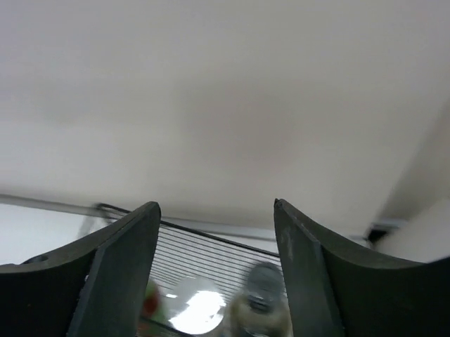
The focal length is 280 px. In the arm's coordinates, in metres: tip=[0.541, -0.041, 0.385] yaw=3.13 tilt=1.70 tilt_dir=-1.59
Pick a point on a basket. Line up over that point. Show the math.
Basket: pixel (186, 252)
Going straight down, the gripper lands at: (223, 320)
Error right in the picture ≈ -0.071 m
Error up in the picture ≈ 0.180 m
Picture right, in the arm's axes = (cos(yaw), sin(yaw)) = (cos(3.13), sin(3.13)) = (-1.000, 0.012)
Picture up, in the arm's axes = (-sin(yaw), cos(yaw)) = (-0.012, -1.000)
Move = error right * picture right + error up * picture up = -0.071 * (-1.000, 0.012) + 0.180 * (-0.012, -1.000) = (0.069, -0.181) m
Target = tip + move = (0.541, -0.041) + (0.069, -0.181) = (0.610, -0.222) m
Length of the move = sqrt(0.069^2 + (-0.181)^2) = 0.194 m
Lined up before the move (within 0.02 m)? 0.194 >= 0.02, so no
